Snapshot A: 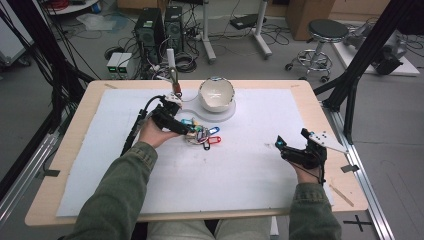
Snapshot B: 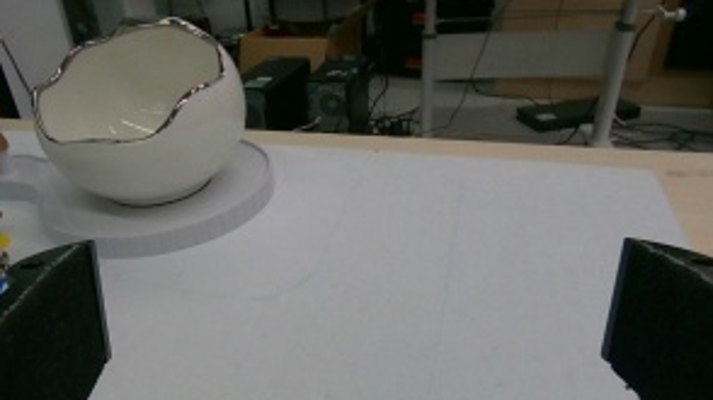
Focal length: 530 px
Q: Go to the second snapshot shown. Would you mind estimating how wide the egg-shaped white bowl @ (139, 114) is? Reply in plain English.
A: It's about 12.5 cm across.
